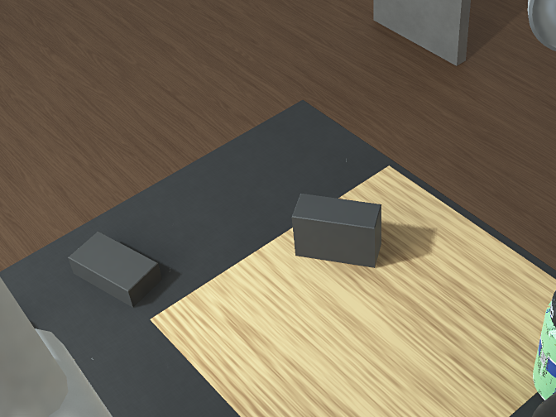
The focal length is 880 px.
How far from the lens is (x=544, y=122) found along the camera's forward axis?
83.54 inches

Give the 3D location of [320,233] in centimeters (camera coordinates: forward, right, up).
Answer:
(85.8, 4.2, -2.5)

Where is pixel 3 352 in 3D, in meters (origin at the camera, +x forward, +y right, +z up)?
(0.487, -0.151, -0.080)

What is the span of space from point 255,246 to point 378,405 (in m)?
0.226

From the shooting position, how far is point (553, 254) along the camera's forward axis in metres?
1.820

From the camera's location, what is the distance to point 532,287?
0.839m

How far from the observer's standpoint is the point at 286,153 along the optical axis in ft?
3.306

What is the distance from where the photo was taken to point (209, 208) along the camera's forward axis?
37.53 inches

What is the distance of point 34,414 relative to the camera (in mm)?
525

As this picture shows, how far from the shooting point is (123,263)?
86.9cm

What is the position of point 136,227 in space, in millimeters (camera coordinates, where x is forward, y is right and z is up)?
(941, -152, -20)

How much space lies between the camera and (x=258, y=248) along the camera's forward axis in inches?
35.61

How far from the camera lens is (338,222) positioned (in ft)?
2.762

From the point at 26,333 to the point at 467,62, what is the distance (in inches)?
77.82
